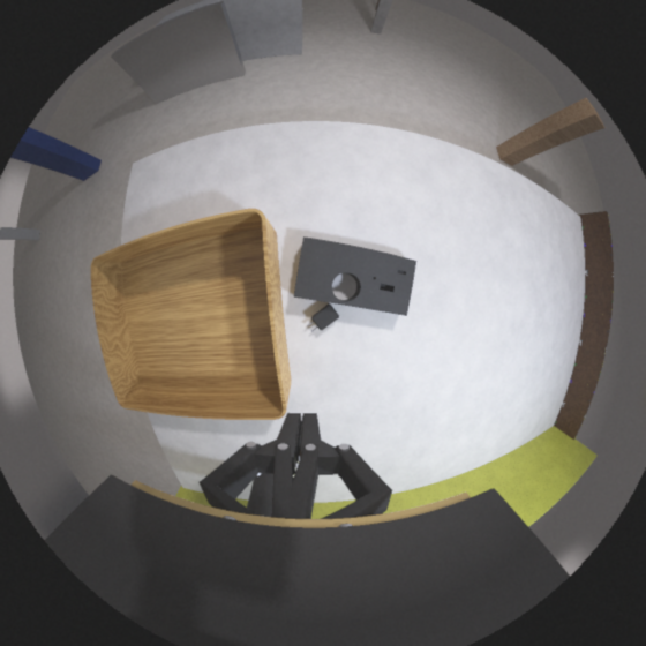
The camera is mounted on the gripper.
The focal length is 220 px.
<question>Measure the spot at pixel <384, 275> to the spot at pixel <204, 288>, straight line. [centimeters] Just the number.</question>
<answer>34</answer>
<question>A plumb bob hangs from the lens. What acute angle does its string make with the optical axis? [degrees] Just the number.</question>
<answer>11</answer>
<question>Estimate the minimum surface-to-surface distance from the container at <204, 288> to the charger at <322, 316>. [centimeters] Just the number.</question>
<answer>4</answer>
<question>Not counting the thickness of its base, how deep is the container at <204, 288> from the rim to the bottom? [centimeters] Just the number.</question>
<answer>10</answer>
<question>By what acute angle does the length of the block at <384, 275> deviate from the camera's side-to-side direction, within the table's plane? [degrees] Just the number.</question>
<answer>9</answer>
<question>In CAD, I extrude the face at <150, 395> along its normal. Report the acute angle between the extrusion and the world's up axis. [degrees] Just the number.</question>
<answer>90</answer>
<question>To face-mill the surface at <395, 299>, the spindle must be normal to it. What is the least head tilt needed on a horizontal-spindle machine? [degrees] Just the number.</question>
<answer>90</answer>
